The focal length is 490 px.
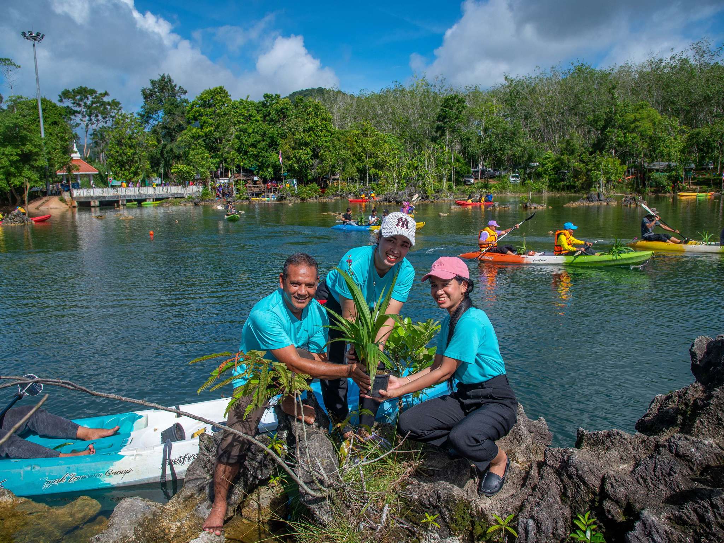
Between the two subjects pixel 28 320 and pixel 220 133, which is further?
pixel 220 133

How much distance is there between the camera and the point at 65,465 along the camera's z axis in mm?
5145

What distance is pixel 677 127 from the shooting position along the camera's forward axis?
51375mm

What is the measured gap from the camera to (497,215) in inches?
1382

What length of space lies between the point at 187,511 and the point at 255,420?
99cm

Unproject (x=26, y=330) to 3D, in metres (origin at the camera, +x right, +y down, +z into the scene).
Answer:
(-7.47, 1.30, 10.93)

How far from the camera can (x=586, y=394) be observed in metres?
7.27

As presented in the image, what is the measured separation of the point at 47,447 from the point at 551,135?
224 feet

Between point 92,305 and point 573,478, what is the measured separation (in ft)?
42.2

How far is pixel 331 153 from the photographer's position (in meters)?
55.8

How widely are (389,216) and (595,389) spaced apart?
512cm

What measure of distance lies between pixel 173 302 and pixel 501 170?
54.0 meters

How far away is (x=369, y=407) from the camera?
396 centimetres

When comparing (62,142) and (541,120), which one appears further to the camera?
(541,120)

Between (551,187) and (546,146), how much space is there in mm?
7687

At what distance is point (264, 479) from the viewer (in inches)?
169

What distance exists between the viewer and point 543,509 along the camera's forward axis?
132 inches

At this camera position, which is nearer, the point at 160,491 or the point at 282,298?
the point at 282,298

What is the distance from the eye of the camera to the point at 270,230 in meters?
29.1

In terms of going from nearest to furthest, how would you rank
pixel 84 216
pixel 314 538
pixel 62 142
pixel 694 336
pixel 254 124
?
pixel 314 538, pixel 694 336, pixel 84 216, pixel 62 142, pixel 254 124

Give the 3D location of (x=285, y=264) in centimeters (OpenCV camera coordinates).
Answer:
(-64, -6, 412)

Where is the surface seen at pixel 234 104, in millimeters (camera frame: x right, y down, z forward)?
(-15040, -19712, 57969)

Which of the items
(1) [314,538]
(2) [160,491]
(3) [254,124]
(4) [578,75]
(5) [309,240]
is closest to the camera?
(1) [314,538]
